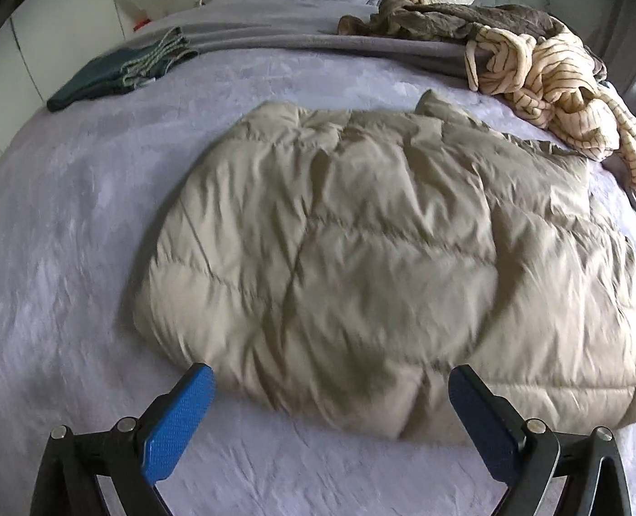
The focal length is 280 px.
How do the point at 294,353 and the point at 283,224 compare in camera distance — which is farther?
the point at 283,224

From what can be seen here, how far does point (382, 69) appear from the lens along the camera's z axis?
1.324ft

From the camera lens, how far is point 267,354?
14.8 centimetres

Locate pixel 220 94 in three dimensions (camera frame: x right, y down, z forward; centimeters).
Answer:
(-14.0, -23.7, 33.5)

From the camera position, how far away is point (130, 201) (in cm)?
23.7

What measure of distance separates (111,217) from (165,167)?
3.05 inches

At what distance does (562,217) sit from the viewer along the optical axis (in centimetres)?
15.8

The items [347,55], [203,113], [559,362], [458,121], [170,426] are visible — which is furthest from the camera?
[347,55]

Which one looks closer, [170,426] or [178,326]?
[170,426]

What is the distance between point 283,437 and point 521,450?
0.150 meters

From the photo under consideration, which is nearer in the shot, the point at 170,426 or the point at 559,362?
the point at 170,426

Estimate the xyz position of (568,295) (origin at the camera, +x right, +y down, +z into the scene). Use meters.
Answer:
(0.159, 0.019, 0.124)

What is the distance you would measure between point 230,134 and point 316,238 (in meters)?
0.136

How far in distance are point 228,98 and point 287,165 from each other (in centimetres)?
23.0

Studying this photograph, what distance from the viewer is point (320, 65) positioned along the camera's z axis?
391 mm

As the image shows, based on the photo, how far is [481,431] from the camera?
2.62 inches

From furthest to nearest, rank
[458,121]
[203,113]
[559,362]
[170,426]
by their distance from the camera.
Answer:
[203,113] → [458,121] → [559,362] → [170,426]

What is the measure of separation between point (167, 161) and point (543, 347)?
0.364 metres

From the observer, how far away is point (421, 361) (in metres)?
0.127

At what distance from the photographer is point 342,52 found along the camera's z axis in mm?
434

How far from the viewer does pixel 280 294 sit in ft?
0.528

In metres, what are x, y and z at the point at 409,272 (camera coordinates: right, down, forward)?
(0.049, 0.007, 0.146)

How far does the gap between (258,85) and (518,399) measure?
1.464 feet
